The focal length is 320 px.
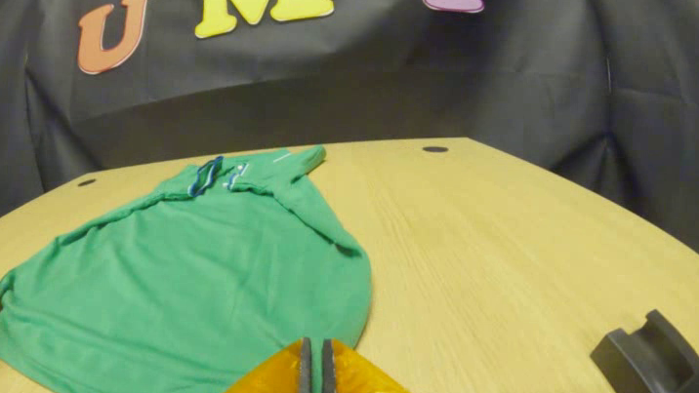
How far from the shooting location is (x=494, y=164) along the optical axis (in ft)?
1.71

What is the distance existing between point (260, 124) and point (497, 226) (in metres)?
0.60

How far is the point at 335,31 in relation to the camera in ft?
2.02

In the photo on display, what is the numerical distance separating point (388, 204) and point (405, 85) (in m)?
0.43

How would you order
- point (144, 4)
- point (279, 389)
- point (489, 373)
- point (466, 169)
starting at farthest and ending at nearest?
point (144, 4)
point (466, 169)
point (489, 373)
point (279, 389)

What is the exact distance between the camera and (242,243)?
298mm

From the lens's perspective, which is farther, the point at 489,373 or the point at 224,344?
the point at 224,344

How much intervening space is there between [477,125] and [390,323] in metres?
0.67

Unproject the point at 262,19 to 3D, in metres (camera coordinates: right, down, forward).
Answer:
(-0.197, -0.487, 0.618)

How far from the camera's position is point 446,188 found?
419 mm

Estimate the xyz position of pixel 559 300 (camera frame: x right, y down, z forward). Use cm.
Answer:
(16.5, 8.7, 18.8)

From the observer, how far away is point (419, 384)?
5.50 inches

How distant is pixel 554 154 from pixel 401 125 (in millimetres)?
395

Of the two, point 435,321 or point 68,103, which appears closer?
point 435,321

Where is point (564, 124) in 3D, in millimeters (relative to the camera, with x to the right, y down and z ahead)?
(530, -206, 613)

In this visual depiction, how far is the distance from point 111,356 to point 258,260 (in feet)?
0.53

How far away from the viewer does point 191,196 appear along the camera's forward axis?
414mm

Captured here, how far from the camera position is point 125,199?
0.45m

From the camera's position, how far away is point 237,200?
1.300 ft

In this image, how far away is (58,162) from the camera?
0.70 meters

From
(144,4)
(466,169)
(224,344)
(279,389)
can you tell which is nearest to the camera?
(279,389)

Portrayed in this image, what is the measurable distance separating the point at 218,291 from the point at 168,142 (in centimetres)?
67.1

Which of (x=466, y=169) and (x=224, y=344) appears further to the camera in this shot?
(x=466, y=169)
